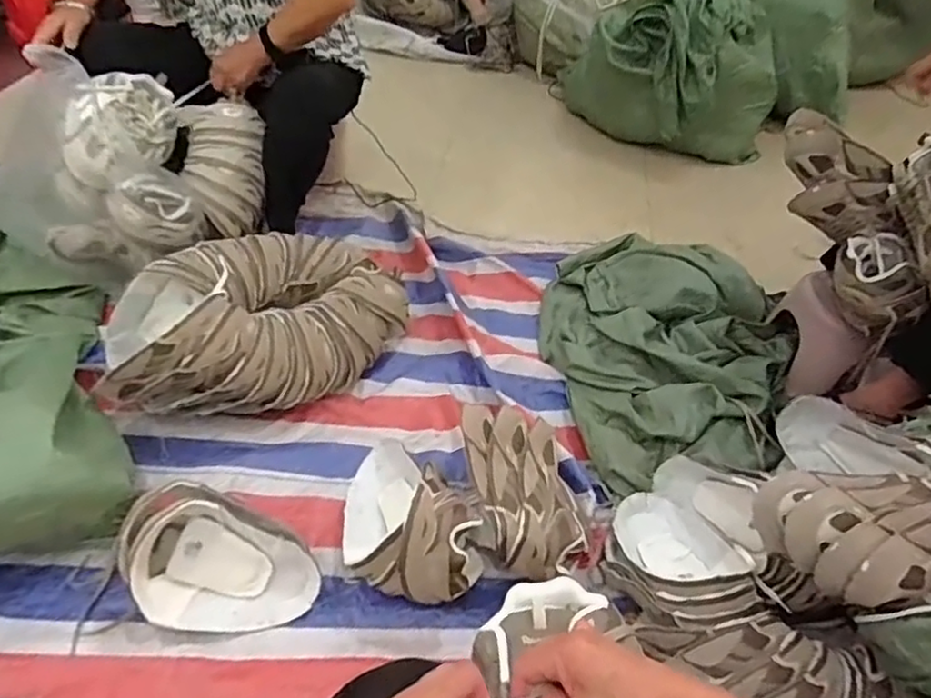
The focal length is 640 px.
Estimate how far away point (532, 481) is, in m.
0.90
